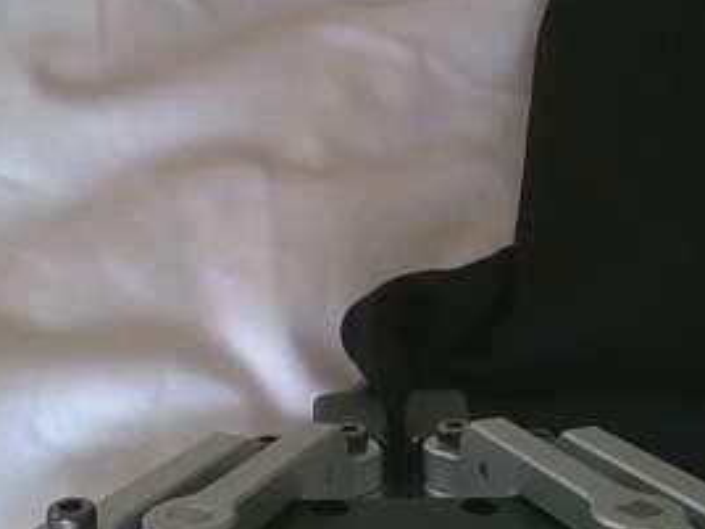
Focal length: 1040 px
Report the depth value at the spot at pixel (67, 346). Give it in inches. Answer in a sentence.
Looking through the camera, the spot at pixel (67, 346) is about 9.1 in away.
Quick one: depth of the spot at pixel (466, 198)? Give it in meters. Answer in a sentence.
Measured from the camera, the spot at pixel (466, 198) is 0.314 m away.
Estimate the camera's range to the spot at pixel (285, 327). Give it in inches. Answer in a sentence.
The camera is separated from the spot at pixel (285, 327) by 10.1 in.
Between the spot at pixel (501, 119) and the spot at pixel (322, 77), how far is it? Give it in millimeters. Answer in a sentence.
The distance separating the spot at pixel (322, 77) and the spot at pixel (501, 119) is roughly 64 mm.
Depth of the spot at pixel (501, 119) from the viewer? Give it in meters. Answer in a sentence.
Looking through the camera, the spot at pixel (501, 119) is about 0.347 m away.
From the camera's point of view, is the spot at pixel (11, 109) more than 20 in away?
no
